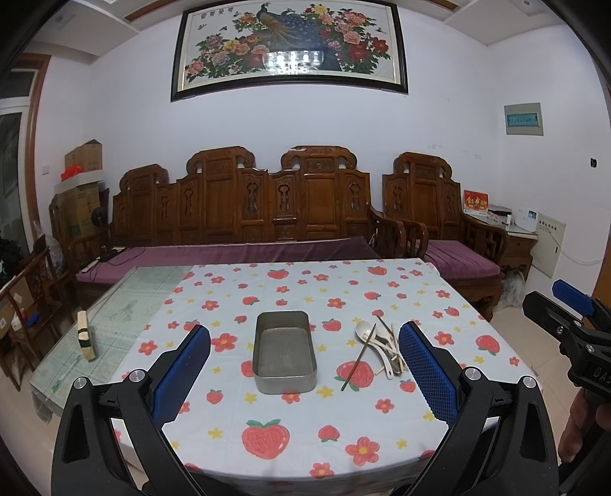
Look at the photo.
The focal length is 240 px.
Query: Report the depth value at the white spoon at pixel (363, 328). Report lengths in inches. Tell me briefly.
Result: Looks like 21.5 inches.
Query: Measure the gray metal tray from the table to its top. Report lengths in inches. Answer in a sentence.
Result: I'd say 2.2 inches.
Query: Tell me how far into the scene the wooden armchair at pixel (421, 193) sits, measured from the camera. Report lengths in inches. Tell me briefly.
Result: Roughly 61.3 inches from the viewpoint.
